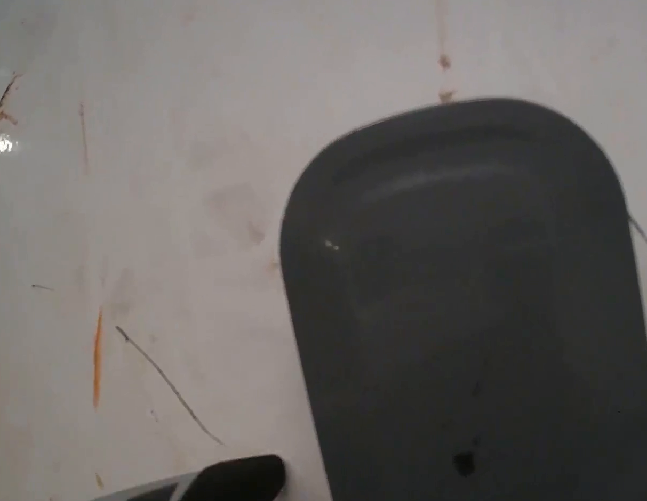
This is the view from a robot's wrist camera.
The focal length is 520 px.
I want the one farther from the camera, pixel (x=96, y=16) or pixel (x=390, y=405). -> I'd go with pixel (x=96, y=16).
Say the depth of pixel (x=47, y=225). No need to be exact. -> The depth is 14 cm.
which is nearer, pixel (x=541, y=220) or pixel (x=180, y=451) -> Pixel (x=541, y=220).
Give the depth of pixel (x=228, y=380) relative to the camera. No need to be exact. -> Estimated at 12 cm.
Estimate the distance that separates pixel (x=96, y=16) and pixel (x=47, y=225). No need to be exact. -> I get 5 cm.
What distance separates pixel (x=369, y=338) from the camera? No need to be exact. -> It's roughly 8 cm from the lens.
How far do you reckon pixel (x=180, y=451) is from pixel (x=541, y=220)? No need to be exact. -> Around 10 cm, point to point.
